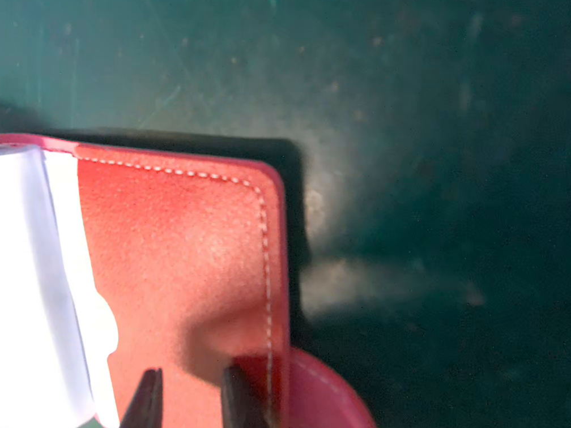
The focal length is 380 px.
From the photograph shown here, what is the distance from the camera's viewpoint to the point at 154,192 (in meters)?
0.085

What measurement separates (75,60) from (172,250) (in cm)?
5.2

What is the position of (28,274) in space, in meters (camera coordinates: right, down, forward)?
(-0.077, 0.018, 0.100)

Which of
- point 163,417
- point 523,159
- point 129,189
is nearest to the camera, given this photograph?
point 523,159

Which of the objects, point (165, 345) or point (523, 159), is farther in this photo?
point (165, 345)

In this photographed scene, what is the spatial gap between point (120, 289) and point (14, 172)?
43 millimetres

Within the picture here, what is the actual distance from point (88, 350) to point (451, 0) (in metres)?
0.125

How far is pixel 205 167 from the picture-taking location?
78mm

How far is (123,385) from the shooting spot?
0.373 feet

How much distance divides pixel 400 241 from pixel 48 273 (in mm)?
96

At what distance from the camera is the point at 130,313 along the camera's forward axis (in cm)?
10.1

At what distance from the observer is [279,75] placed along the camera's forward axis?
2.75 inches

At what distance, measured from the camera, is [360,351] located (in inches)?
3.31

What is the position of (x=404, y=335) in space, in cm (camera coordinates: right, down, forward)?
(2.0, 2.0, 7.9)

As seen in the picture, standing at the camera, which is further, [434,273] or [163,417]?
[163,417]

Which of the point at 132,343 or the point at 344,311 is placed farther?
the point at 132,343

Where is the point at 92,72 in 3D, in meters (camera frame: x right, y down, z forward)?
(-0.048, -0.033, 0.085)

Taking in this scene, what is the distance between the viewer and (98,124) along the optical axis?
90 millimetres

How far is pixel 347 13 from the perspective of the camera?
0.063m

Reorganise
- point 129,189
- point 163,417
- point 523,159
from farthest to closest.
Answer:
point 163,417
point 129,189
point 523,159

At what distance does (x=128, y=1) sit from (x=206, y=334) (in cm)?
7.4

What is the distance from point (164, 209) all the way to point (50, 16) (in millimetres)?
57

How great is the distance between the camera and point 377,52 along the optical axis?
64mm
